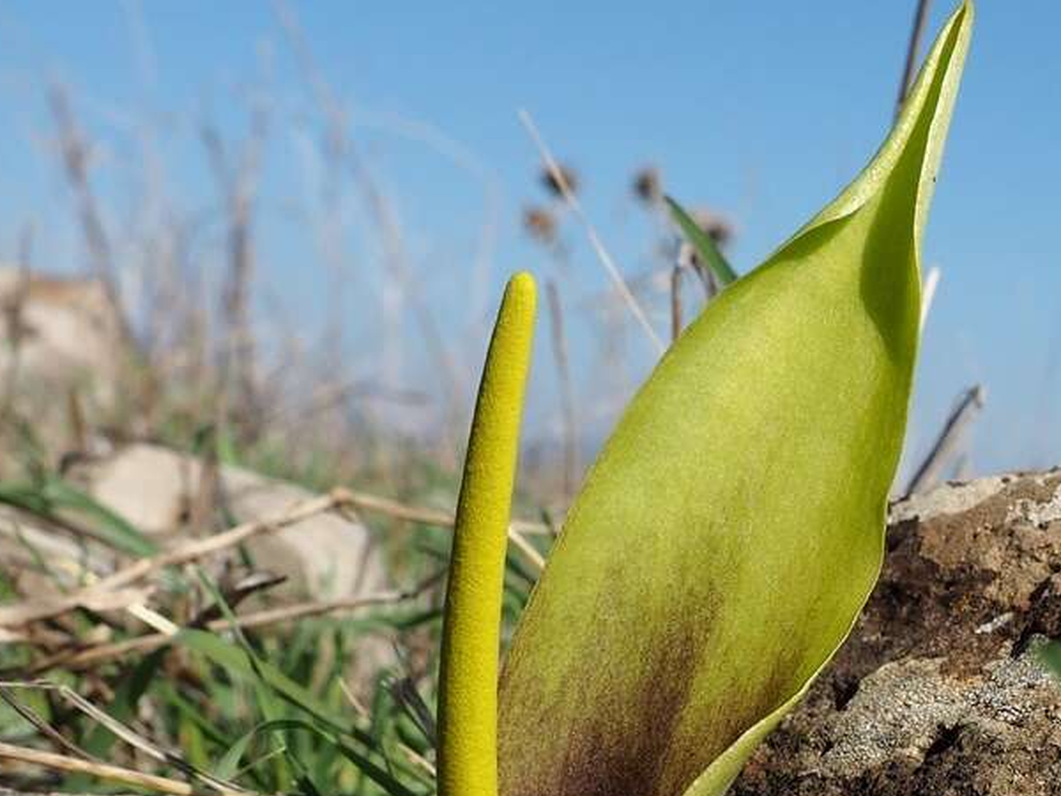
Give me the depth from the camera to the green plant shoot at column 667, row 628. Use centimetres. The depth is 30.2 centimetres.
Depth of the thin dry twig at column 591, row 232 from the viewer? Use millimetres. I'd estimate 406 millimetres.
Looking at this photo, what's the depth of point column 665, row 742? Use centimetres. It's about 30.5 centimetres away.
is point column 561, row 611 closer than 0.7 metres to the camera yes
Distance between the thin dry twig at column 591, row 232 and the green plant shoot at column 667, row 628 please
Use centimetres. I'd say 12.4 centimetres.
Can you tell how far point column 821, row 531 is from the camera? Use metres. 0.297 metres or so.
